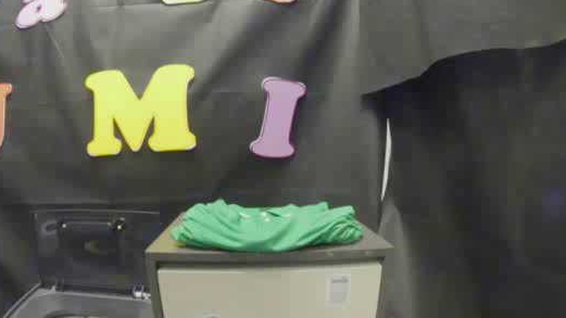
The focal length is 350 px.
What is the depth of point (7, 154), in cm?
90.9
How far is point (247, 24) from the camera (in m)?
1.010
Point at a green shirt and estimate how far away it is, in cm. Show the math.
Pixel: (225, 227)
Endpoints: (177, 226), (361, 228)
Apparent size = sqrt((361 - 177)**2 + (228 - 226)**2) = 184 px
Actual size ~ 29.3 cm
Depth = focal length * actual size / apparent size = 350 * 29.3 / 184 = 55.7 cm
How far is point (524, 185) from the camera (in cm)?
57.4
